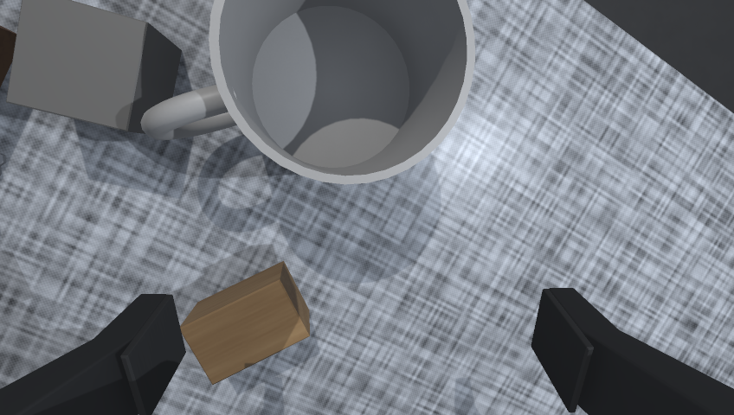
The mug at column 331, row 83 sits 0.20m from the camera.
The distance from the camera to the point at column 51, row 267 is 0.20m.
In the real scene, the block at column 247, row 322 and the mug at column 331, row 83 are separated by 0.13m, point to point.
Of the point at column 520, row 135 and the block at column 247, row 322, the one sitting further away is the point at column 520, row 135.
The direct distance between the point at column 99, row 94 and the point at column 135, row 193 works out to 0.06m.
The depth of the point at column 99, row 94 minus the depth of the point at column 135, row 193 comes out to -0.05m.
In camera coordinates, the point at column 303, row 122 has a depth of 0.20m.
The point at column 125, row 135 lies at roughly 0.20m from the camera.
